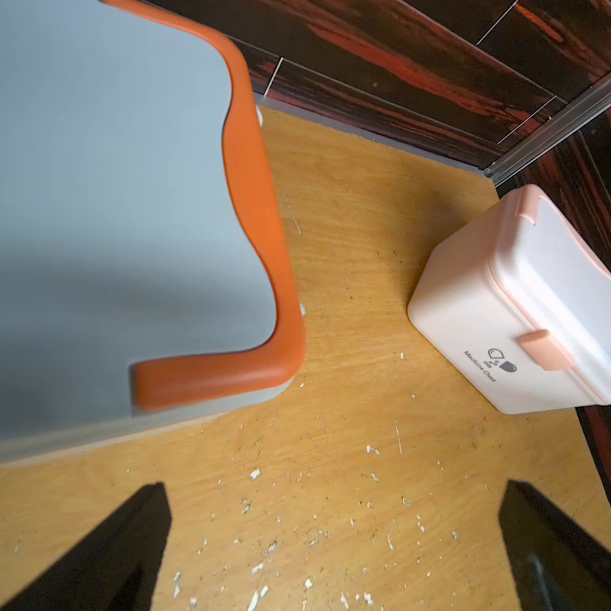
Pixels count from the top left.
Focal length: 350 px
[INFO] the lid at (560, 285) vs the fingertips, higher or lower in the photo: higher
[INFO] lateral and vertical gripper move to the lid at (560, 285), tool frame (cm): right by 23, down by 5
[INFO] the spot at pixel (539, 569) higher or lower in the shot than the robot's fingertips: lower
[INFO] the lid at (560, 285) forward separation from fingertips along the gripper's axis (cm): 25
